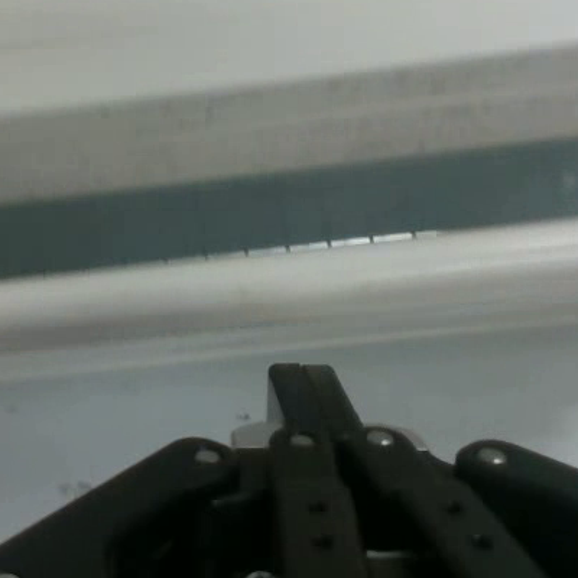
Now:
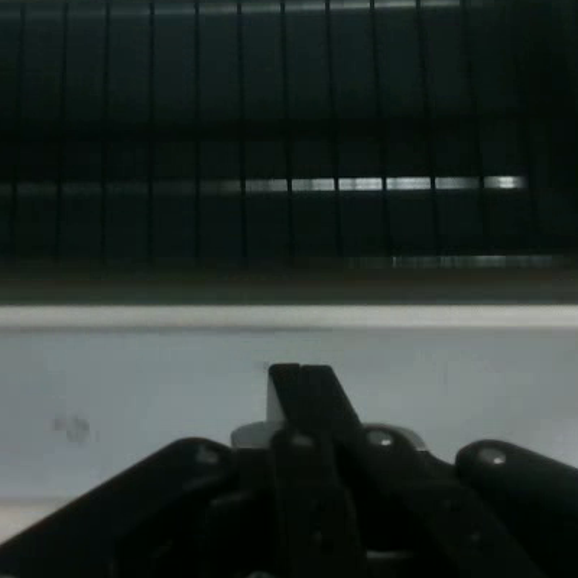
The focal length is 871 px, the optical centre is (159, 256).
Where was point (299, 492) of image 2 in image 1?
on the gripper
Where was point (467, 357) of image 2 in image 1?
[428, 387]
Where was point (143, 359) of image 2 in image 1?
[138, 417]
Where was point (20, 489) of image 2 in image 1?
hidden
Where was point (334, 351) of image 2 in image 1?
hidden
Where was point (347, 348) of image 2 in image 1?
hidden
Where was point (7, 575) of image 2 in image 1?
on the gripper
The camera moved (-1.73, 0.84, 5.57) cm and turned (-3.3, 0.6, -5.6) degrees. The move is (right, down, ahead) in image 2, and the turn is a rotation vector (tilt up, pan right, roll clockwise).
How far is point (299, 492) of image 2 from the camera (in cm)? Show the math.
Match in image 1: it moves with the camera, so can't triangulate
Estimated depth ≈ 11.7 cm
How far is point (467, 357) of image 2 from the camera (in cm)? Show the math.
Match in image 1: (428, 387)
Lens distortion: small
Corrected for the turn = (428, 387) rotated by (3.3, -0.6, 5.6) degrees = (405, 361)
Disparity in x = 405 − 467 = -62 px
Pixels from centre = 405 − 159 = 246 px
Depth = (focal length × move right − pixels from centre × move ahead) / disparity = (871 × (-1.73) − 246 × 5.57) / (-62) = (-1506.83 − 1370.22) / (-62) = -2877.05 / (-62) = 46.4 cm
